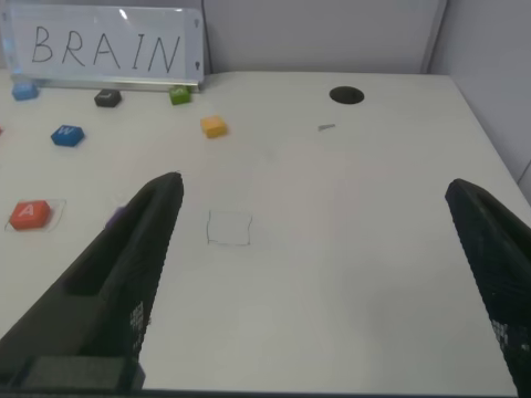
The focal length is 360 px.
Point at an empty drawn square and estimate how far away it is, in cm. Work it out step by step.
Location: (229, 226)
Edge pixels: (207, 227), (249, 229)
Apparent size = √((249 − 207)² + (229 − 227)²) = 42 px
Actual size ≈ 4.8 cm
Depth = focal length × actual size / apparent size = 360 × 4.8 / 42 = 41.1 cm
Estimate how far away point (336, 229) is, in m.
0.404
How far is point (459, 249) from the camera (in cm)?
38.6
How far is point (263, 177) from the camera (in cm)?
46.5
